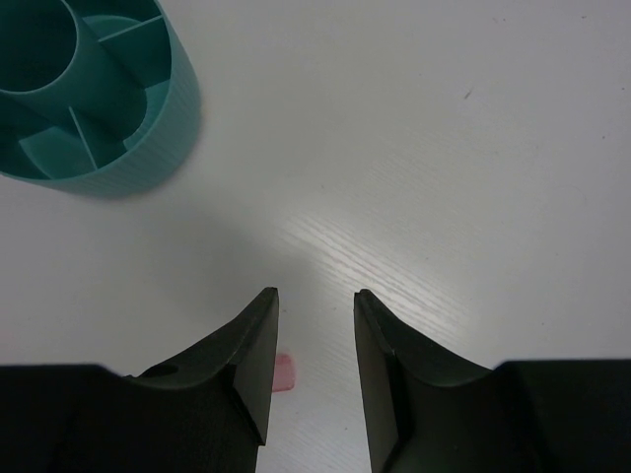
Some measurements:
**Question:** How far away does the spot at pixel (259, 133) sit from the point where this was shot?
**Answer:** 32.7 centimeters

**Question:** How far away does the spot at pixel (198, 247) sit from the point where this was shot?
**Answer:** 32.1 centimeters

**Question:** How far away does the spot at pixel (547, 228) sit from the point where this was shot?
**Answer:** 33.7 centimeters

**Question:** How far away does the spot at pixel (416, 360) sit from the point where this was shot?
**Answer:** 7.9 centimeters

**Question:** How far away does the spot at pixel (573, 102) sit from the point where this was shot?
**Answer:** 34.3 centimeters

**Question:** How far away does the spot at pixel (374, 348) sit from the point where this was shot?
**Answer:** 9.9 centimeters

